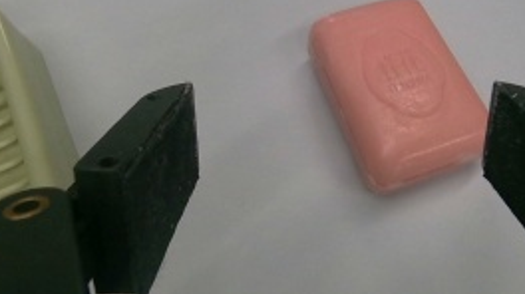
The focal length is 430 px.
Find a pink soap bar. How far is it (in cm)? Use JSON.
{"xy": [400, 92], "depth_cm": 16.6}
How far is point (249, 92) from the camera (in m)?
0.196
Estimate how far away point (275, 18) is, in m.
0.218
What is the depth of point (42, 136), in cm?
15.0
